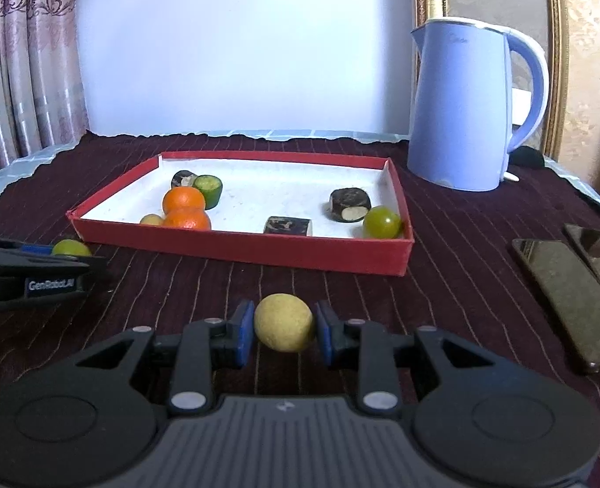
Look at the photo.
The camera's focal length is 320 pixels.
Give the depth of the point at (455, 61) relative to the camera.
0.336 m
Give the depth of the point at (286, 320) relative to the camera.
0.130 m
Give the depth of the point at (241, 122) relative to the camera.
0.943 m
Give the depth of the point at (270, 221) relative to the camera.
0.255 m
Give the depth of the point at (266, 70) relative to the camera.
0.842 m
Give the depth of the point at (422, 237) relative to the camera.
0.293 m
